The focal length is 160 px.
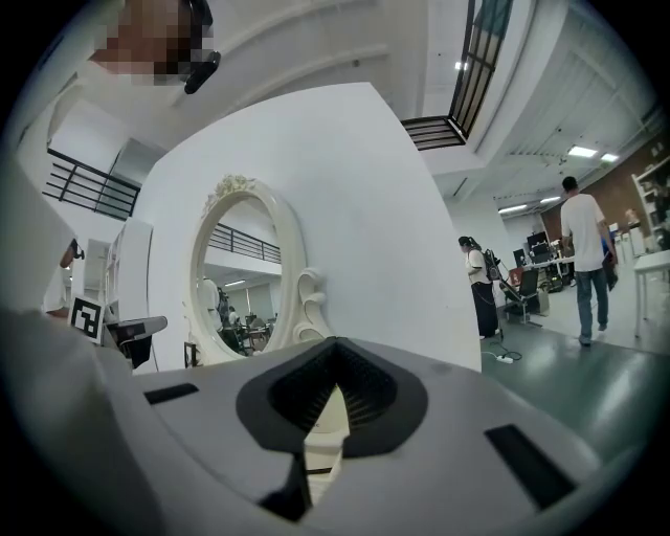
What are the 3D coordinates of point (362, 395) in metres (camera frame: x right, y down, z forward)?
(0.014, 0.076, 0.075)

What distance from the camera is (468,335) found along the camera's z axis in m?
0.298

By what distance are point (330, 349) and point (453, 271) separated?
1.227 feet

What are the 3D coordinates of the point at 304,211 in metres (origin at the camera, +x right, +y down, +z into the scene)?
(-0.097, -0.149, 0.439)

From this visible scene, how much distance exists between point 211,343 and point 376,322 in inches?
22.41

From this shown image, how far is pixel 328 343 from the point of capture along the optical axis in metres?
0.097

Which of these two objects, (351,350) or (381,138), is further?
(381,138)

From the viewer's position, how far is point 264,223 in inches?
19.23

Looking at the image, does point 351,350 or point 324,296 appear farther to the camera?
point 324,296

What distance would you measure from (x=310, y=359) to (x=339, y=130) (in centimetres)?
65.9

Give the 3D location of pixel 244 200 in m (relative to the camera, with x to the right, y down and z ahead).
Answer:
(-0.343, -0.232, 0.510)

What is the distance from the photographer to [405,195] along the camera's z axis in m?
0.387

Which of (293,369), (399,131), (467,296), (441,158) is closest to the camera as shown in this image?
(293,369)

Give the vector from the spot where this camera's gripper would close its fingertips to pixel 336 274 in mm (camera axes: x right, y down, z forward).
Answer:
(4, -24, 286)

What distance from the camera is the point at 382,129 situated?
1.429 ft

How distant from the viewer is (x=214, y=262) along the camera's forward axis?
538mm

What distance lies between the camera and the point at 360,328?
14.19 inches

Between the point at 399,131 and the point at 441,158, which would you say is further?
the point at 441,158

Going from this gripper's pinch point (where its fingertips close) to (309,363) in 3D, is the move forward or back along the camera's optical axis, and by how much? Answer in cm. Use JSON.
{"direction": "back", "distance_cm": 3.0}

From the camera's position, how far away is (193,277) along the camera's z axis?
0.506 m

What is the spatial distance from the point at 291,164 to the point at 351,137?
8.84 inches

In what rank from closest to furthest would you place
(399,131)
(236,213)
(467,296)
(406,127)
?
(467,296) → (399,131) → (236,213) → (406,127)

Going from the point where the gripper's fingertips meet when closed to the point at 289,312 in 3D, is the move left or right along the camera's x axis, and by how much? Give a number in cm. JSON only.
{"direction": "left", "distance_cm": 10.9}

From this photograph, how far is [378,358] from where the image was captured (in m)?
0.076

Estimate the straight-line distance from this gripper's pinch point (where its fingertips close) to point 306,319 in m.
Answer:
0.277

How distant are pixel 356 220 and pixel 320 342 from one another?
35.2cm

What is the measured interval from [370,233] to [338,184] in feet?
0.582
